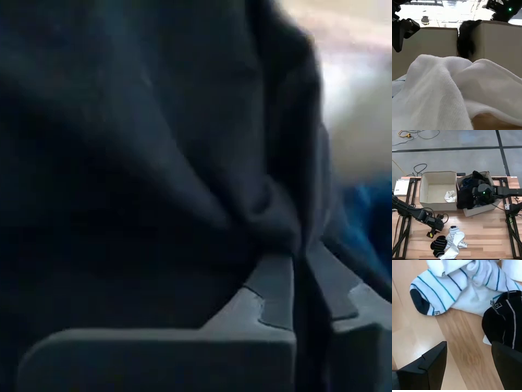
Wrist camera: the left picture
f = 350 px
how far the surface at (x=285, y=338) from the black garment near (x=271, y=235)
(A) 1.5 centimetres
(B) 6.1 centimetres
(C) 3.0 centimetres
Answer: (B) 6.1 centimetres
Which is more close to camera, the surface at (x=285, y=338) or the black garment near (x=271, y=235)?
(A) the black garment near (x=271, y=235)
(B) the surface at (x=285, y=338)
Answer: (B) the surface at (x=285, y=338)
Tell me which of the surface at (x=325, y=288) and the surface at (x=252, y=255) is more distant from the lens.
(A) the surface at (x=252, y=255)
(B) the surface at (x=325, y=288)
Answer: (A) the surface at (x=252, y=255)
How far does the surface at (x=379, y=297) lie from the point of view of this shot?
(A) 6.5 centimetres
(B) 3.9 centimetres
Answer: (A) 6.5 centimetres
Say whether the surface at (x=316, y=273) is located less than 20 centimetres from the camera that shot this.
(A) Yes
(B) No
Answer: (A) Yes
Find the distance between the surface at (x=152, y=334) and the camera.
(A) 3.7 centimetres
(B) 5.7 centimetres
Answer: (A) 3.7 centimetres
distance from camera to the surface at (x=390, y=313)?
(A) 2.3 centimetres
(B) 3.7 centimetres
(C) 1.4 centimetres
(D) 5.9 centimetres
Answer: (D) 5.9 centimetres
